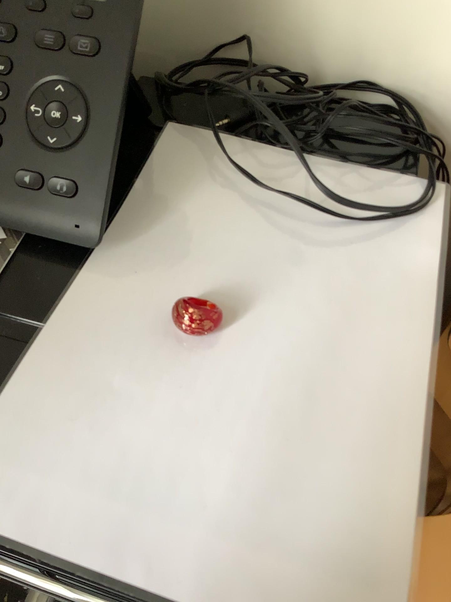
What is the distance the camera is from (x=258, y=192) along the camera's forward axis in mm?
350

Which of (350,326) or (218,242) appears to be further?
(218,242)

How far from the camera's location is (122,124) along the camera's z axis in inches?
15.4

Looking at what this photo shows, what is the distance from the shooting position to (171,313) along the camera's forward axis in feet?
0.95

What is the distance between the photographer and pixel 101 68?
289 mm

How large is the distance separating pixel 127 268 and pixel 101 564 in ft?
0.54

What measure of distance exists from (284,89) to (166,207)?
0.15 m

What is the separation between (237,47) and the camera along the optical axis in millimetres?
439

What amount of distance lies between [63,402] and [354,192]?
234mm

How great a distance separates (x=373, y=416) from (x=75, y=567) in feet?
0.52

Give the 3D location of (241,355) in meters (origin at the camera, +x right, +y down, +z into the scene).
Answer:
(0.01, 0.03, 0.27)

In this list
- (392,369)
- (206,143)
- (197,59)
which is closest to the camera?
(392,369)

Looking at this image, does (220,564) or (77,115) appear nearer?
(220,564)

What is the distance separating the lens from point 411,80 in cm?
40

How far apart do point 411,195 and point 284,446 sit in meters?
0.20

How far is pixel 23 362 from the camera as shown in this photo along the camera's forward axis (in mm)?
275

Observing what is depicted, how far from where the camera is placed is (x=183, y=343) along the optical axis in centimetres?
28

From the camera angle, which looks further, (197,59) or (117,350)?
(197,59)

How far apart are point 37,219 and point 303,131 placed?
203 mm

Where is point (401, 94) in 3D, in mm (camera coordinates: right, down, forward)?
(146, -165, 412)

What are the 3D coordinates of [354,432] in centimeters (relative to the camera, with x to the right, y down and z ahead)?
(6, 7, 25)

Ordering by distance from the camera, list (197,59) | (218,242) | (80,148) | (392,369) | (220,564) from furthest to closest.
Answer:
(197,59)
(218,242)
(80,148)
(392,369)
(220,564)

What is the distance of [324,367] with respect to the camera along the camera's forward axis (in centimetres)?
27
